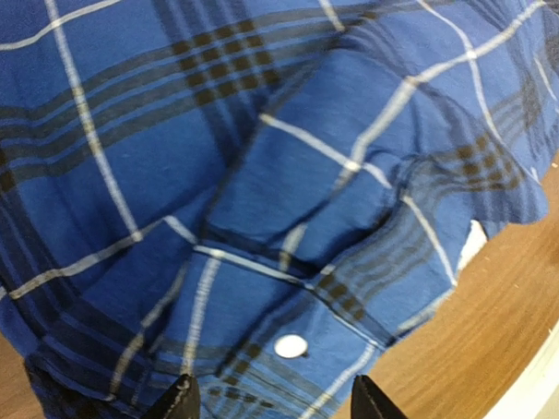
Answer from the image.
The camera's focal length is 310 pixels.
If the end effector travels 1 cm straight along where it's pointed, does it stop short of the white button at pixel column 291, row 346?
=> yes
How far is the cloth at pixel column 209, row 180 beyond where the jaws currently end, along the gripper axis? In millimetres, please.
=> 51
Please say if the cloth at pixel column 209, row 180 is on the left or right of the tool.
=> left
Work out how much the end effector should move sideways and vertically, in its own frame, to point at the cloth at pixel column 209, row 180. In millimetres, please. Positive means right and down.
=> (-25, -56)
